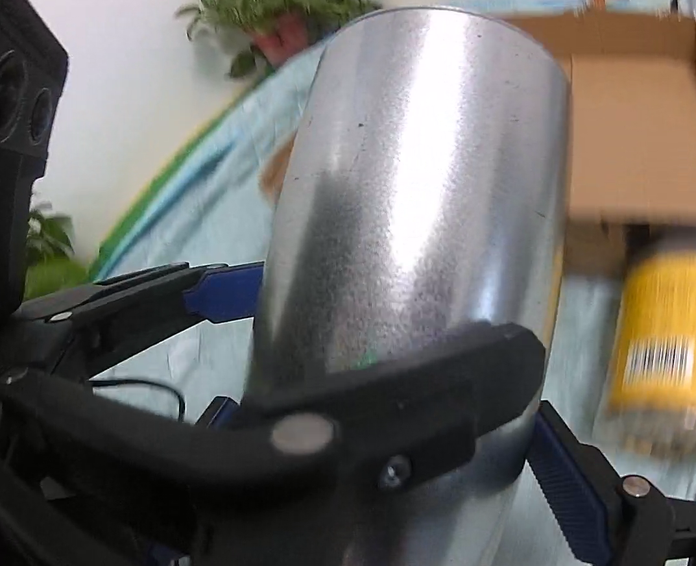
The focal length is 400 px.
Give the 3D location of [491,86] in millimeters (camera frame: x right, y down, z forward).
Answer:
(34, -49, 85)

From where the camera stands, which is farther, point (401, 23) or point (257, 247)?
point (257, 247)

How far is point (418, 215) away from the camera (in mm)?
84

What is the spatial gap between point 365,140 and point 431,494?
0.275 ft

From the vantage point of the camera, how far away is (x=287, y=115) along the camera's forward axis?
609 mm

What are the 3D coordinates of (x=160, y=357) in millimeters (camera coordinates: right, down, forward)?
(-206, 80, 395)

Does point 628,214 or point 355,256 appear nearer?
point 355,256

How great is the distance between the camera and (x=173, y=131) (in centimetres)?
87.1

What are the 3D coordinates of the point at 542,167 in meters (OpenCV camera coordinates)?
(0.049, -0.030, 0.089)

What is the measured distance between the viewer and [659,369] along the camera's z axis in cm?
13.8

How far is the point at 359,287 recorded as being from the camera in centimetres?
8.6

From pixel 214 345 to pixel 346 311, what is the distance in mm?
326

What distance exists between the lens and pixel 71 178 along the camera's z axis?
0.705 meters

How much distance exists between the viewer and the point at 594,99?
0.347 meters

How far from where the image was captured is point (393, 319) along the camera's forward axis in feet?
0.273

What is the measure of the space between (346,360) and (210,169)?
57.6cm

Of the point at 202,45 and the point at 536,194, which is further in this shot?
the point at 202,45

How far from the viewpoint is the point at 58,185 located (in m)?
0.685

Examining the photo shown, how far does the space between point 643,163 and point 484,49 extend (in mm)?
296

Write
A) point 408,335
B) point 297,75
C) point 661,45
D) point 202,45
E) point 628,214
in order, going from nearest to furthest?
point 408,335
point 628,214
point 661,45
point 297,75
point 202,45

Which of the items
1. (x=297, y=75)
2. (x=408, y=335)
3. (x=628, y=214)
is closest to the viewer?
(x=408, y=335)
